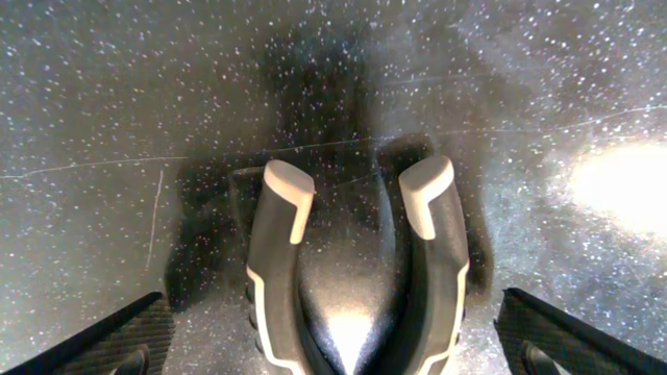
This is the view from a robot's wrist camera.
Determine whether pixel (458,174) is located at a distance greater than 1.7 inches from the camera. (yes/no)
Yes.
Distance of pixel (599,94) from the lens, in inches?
3.4
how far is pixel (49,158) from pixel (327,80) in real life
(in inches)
2.9
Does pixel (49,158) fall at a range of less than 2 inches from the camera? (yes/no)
No.
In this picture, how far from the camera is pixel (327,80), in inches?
3.2
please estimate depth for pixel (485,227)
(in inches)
3.8
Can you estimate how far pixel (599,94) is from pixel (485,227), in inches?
1.8
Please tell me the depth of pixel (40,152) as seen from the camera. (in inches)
3.3
